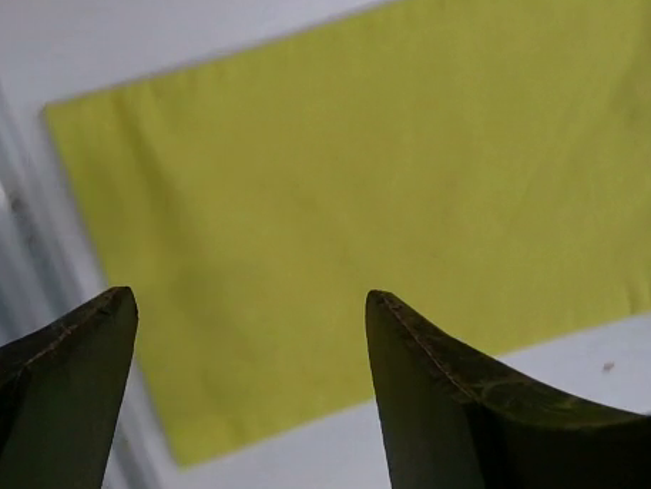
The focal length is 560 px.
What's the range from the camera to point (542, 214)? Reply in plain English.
The camera's distance to point (542, 214) comes out to 30.2 centimeters.
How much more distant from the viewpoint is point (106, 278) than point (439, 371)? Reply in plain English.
Relative to point (439, 371), point (106, 278) is further back by 16.1 centimeters.
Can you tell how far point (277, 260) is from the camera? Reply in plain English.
The depth of point (277, 260) is 27.2 centimeters.
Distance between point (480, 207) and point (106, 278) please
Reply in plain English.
Taking depth into account, point (480, 207) and point (106, 278) are 18.8 centimeters apart.
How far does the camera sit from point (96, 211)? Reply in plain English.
Point (96, 211) appears at a camera distance of 24.7 centimeters.
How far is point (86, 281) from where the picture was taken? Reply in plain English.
From the viewpoint of this photo, point (86, 281) is 25.2 centimeters away.
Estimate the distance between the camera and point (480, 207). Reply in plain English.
Point (480, 207) has a depth from the camera of 29.3 centimeters.
